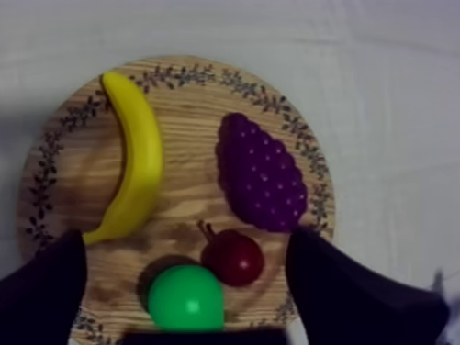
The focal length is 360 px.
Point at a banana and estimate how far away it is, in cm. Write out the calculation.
Pixel: (129, 210)
Opposite edges: (118, 238), (136, 85)
Apparent size = √((136 - 118)² + (238 - 85)²) = 154 px
Actual size ≈ 13.9 cm
Distance = focal length · actual size / apparent size = 360 · 13.9 / 154 = 32.5 cm
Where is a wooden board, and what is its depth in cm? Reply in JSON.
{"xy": [198, 89], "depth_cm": 35.0}
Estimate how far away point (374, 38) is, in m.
0.417
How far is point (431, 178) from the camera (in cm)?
42.1
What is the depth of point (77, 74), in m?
0.341
